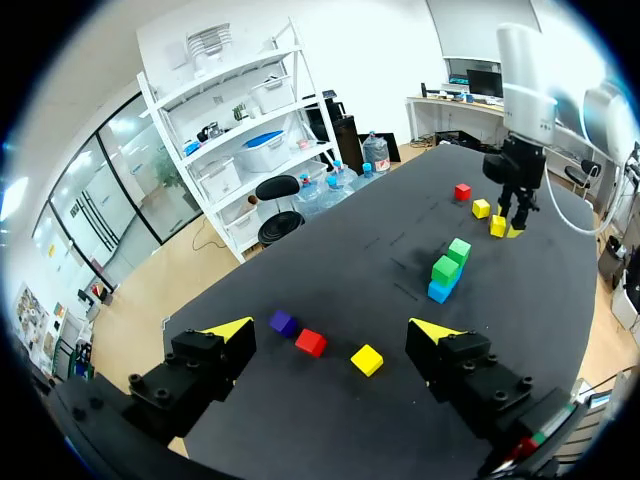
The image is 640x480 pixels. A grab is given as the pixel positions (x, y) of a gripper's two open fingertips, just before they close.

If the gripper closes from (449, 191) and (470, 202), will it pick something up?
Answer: Yes

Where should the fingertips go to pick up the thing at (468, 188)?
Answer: [[452, 191], [472, 198]]

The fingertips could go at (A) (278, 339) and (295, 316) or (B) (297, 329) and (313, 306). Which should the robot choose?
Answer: A

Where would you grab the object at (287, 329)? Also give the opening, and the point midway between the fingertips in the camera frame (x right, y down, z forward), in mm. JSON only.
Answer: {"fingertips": [[271, 317], [301, 336]], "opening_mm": 71, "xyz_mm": [-74, 135, 324]}

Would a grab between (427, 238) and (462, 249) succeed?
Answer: No

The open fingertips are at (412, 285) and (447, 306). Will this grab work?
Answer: No

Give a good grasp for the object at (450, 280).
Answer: [[436, 259], [466, 278]]

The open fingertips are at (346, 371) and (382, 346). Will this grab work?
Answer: Yes

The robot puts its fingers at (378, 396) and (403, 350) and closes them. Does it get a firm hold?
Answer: No

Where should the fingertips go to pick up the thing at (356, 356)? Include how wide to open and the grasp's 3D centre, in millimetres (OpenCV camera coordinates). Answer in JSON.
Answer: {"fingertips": [[354, 375], [381, 349]], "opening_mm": 52, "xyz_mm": [52, 160, 249]}

